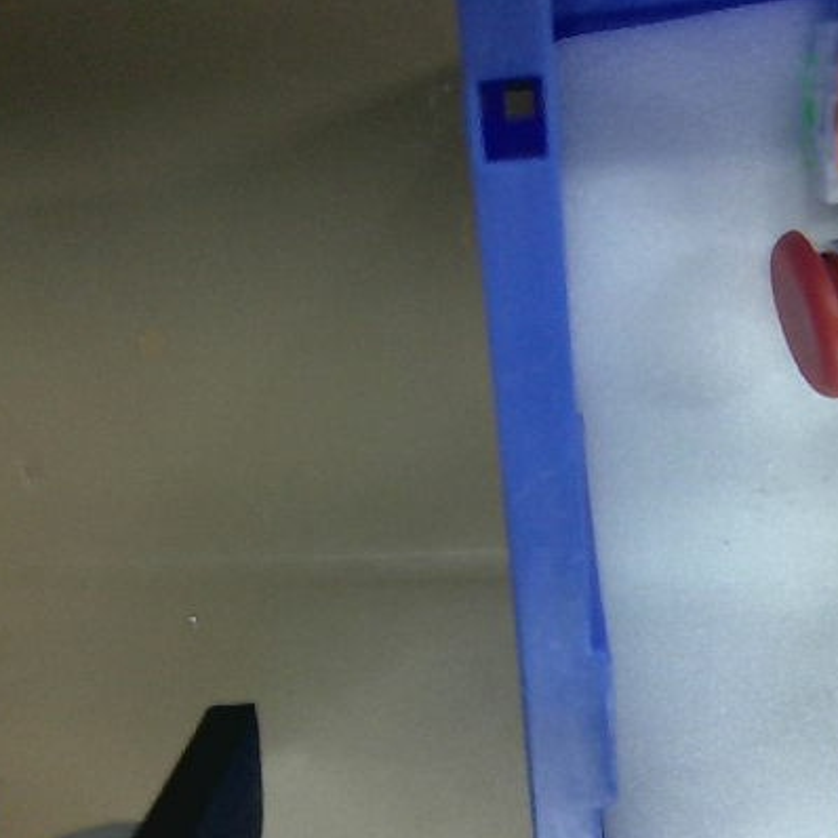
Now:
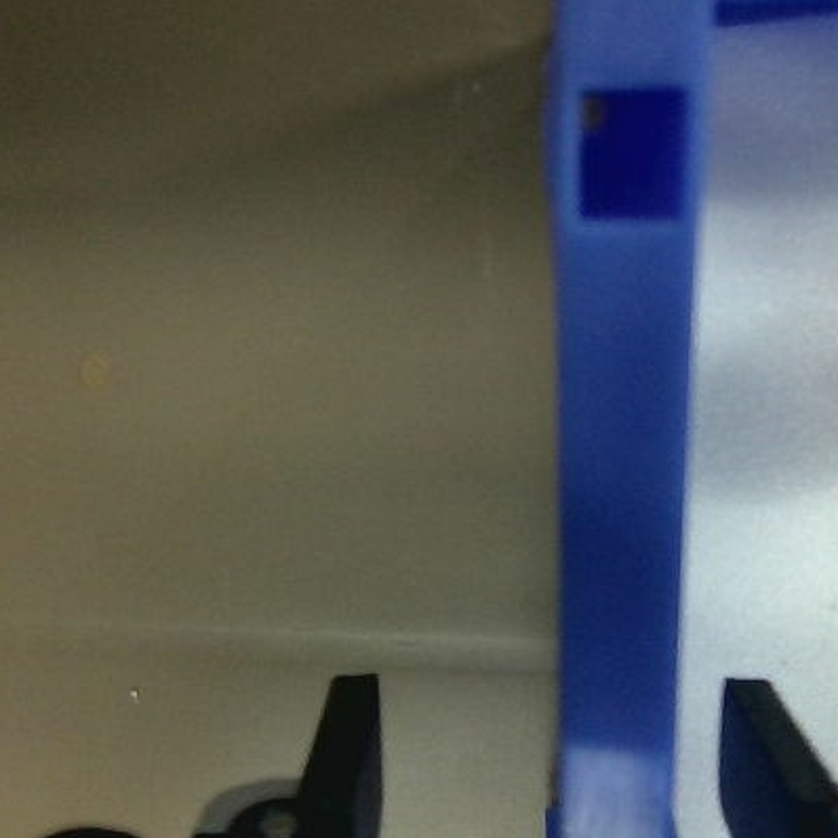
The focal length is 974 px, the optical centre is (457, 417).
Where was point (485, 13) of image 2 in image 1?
[449, 27]
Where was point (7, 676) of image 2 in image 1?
[85, 611]
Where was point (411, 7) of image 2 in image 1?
[389, 26]
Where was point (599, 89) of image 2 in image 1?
[487, 80]
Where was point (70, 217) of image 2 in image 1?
[122, 216]
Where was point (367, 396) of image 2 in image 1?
[374, 350]
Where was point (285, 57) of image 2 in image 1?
[290, 74]
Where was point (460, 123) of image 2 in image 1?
[435, 117]
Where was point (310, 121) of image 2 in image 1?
[313, 124]
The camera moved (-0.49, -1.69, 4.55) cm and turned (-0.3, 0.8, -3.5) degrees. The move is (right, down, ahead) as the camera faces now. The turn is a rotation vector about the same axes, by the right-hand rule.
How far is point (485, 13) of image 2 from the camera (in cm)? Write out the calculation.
In image 1: (449, 27)
Lens distortion: small
Without the rotation = (449, 27) rotated by (0.3, -0.8, 3.5) degrees = (459, 21)
Parallax in x = 459 - 485 = -26 px
Pixels from centre = 459 - 457 = 2 px
Depth = (focal length * move right - pixels from centre * move ahead) / parallax = (974 * (-0.49) - 2 * 4.55) / (-26) = (-477.26 - 9.1) / (-26) = -486.36 / (-26) = 18.7 cm
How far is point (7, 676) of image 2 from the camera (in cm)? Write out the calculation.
In image 1: (85, 611)
Lens distortion: small
Without the rotation = (85, 611) rotated by (0.3, -0.8, 3.5) degrees = (59, 583)
Parallax in y = 583 - 676 = -93 px
Pixels from centre = 583 - 417 = 166 px
Depth = (focal length * move down - pixels from centre * move ahead) / parallax = (974 * (-1.69) - 166 * 4.55) / (-93) = (-1646.06 - 755.3) / (-93) = -2401.36 / (-93) = 25.8 cm
